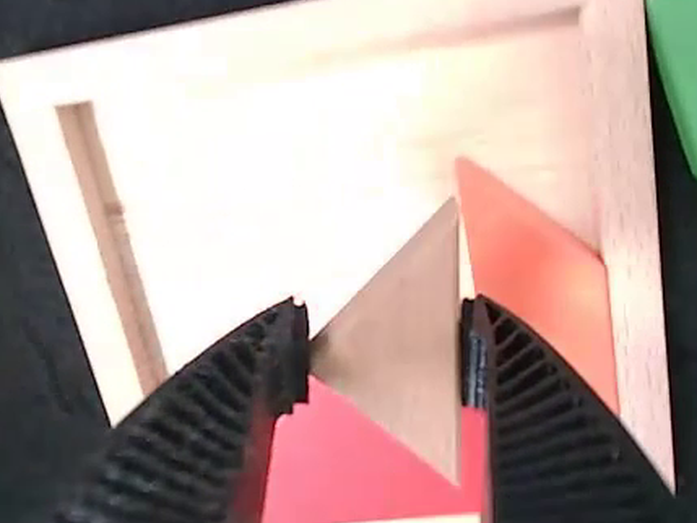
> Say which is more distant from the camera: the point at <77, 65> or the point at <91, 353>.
The point at <91, 353>.
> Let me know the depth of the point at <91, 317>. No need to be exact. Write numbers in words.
Seven inches.
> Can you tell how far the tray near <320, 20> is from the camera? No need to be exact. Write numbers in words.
Five inches.
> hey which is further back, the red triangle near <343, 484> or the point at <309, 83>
The red triangle near <343, 484>.
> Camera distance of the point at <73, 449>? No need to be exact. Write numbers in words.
Seven inches.
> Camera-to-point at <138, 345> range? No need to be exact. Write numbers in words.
Seven inches.
